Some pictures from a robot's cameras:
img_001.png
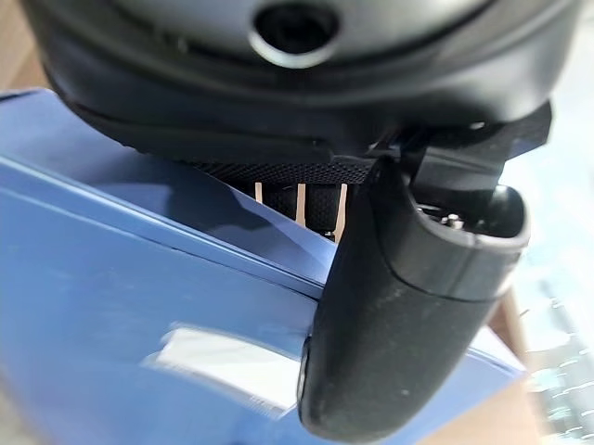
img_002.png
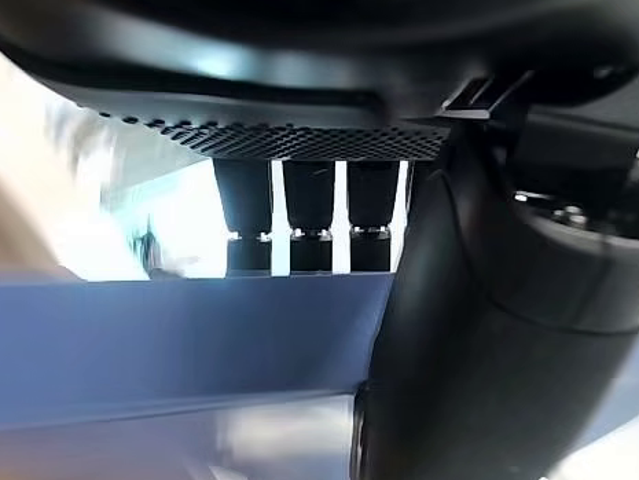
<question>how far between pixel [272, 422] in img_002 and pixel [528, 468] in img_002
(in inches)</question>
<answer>2 inches.</answer>
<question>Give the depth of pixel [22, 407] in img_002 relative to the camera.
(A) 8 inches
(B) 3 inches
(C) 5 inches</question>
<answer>B</answer>
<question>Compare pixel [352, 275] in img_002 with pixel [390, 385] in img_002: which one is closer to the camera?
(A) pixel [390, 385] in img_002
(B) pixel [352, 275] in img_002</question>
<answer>A</answer>
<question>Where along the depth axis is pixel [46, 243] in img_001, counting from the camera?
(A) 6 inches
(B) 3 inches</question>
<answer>B</answer>
